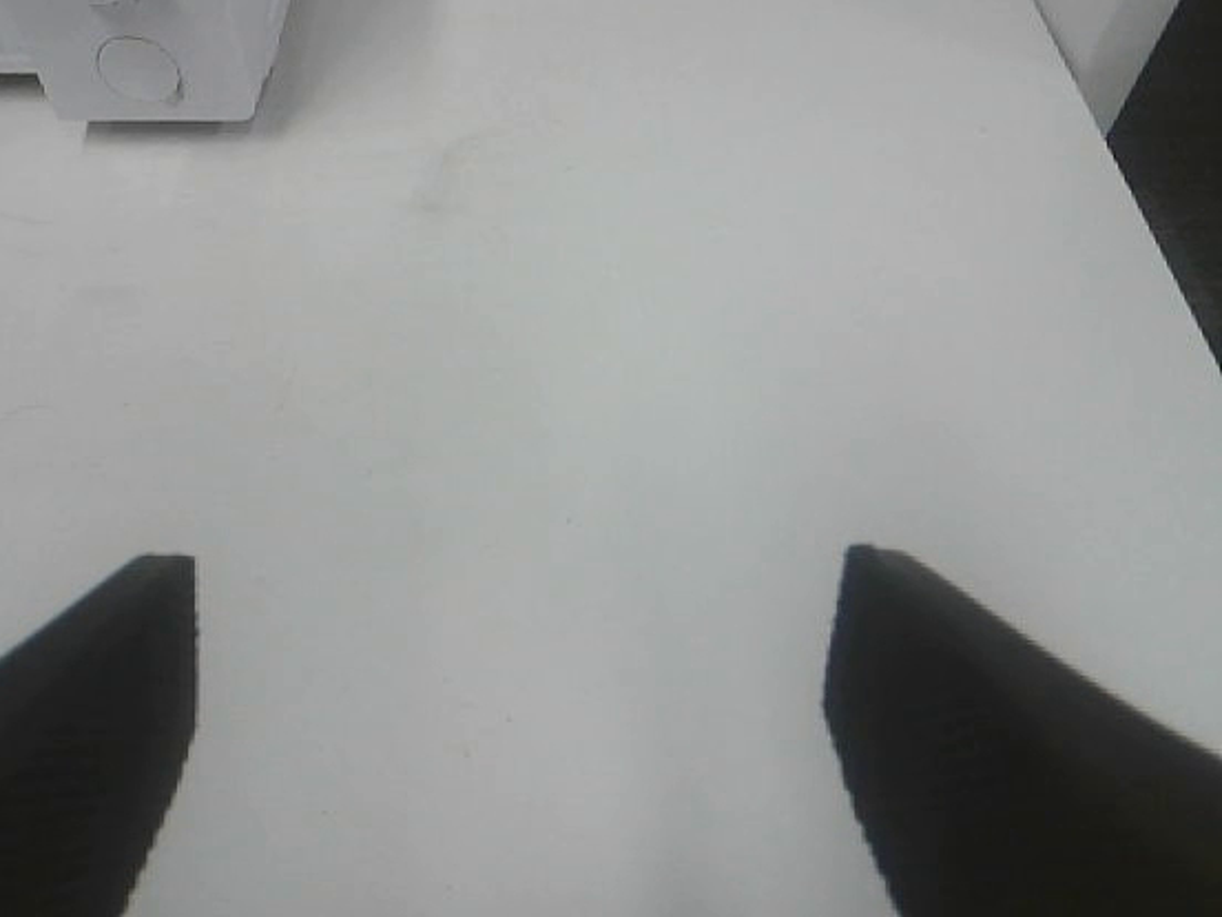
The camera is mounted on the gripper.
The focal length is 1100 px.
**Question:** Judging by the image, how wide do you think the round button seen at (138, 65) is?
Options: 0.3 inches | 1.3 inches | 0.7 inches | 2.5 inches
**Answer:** 1.3 inches

